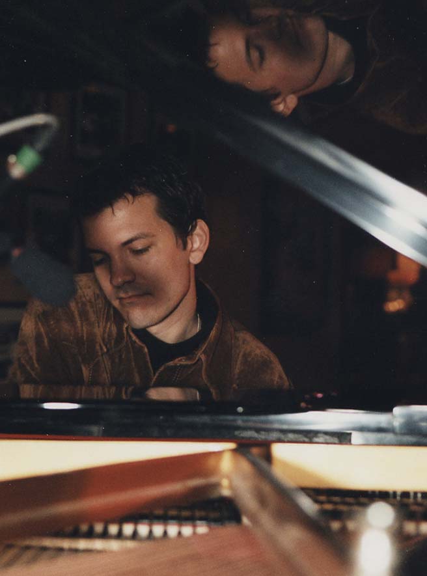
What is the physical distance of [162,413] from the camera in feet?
3.78

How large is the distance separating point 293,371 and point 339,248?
0.27 metres

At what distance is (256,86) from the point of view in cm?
123

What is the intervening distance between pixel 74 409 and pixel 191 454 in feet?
0.90

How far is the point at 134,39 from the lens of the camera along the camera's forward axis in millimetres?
1221

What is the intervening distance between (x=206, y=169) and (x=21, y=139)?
40cm

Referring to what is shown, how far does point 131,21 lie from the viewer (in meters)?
1.21

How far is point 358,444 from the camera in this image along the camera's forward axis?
1136mm

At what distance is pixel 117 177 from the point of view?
4.09 ft

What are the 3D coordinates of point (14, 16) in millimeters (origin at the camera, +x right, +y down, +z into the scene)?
(-428, -584, 1225)

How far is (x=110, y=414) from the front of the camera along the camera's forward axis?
1.16 meters

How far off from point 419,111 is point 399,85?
0.07 meters

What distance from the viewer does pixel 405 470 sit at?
114cm

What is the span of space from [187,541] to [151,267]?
0.63 metres

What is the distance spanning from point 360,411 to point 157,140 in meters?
0.69

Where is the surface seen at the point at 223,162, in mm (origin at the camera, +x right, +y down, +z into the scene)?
(21, -265, 1218)

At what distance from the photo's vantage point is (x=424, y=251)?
118 cm

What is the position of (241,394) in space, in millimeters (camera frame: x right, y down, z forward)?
(57, 219, 1209)
